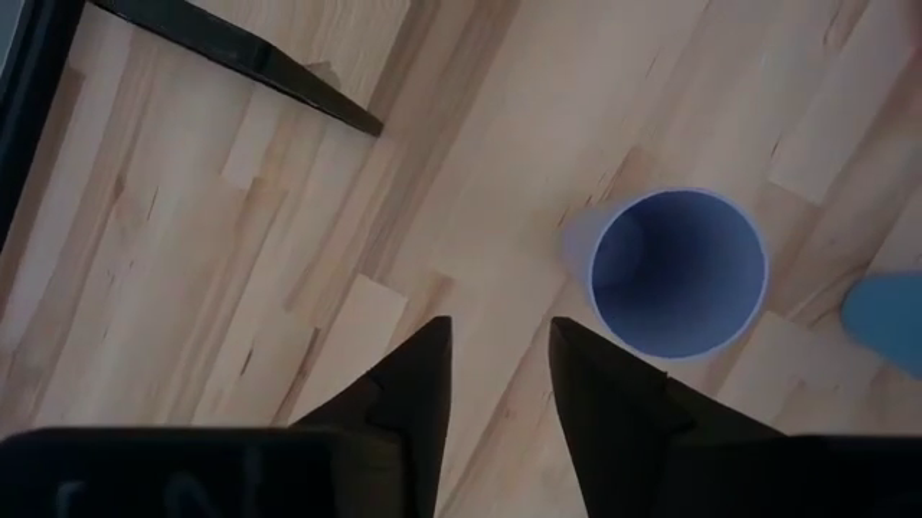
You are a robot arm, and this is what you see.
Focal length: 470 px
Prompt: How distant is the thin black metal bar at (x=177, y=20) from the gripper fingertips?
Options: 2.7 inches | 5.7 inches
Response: 5.7 inches

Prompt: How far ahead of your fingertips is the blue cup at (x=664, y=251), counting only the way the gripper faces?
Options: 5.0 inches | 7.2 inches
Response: 7.2 inches

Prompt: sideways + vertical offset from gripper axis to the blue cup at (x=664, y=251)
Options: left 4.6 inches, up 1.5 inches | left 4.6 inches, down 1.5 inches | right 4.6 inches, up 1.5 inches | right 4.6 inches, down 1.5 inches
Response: right 4.6 inches, down 1.5 inches

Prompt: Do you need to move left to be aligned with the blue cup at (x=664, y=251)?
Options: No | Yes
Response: No

